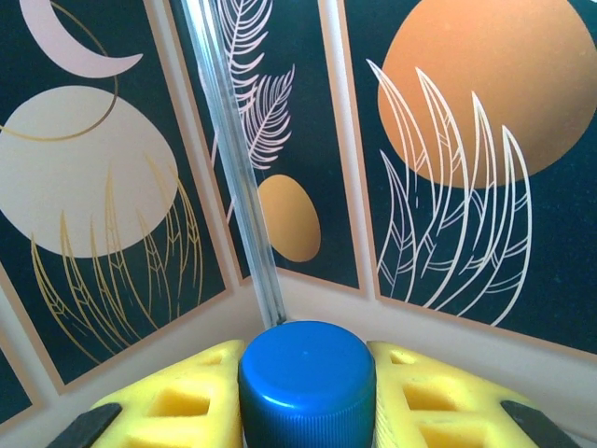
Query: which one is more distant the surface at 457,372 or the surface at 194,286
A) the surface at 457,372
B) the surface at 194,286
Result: B) the surface at 194,286
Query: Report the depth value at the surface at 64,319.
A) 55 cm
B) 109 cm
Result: A) 55 cm
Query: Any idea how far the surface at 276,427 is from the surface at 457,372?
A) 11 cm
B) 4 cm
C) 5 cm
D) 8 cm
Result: B) 4 cm
